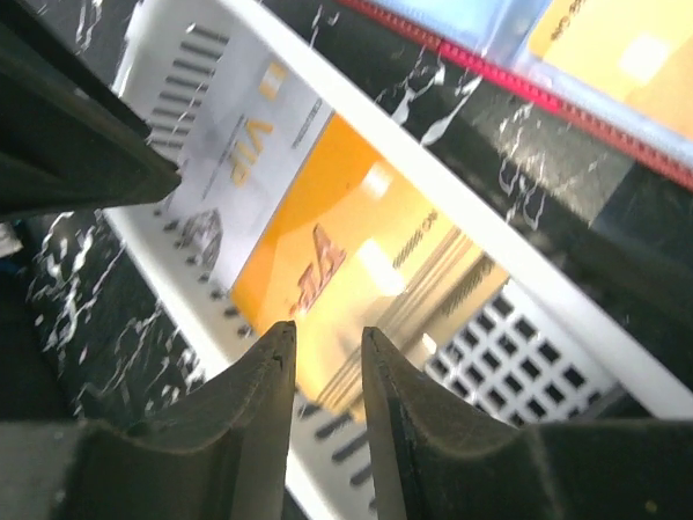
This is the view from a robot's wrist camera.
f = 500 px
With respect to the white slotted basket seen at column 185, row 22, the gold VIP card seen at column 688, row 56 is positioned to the right in the frame.
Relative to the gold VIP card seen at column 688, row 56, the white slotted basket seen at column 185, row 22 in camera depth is farther.
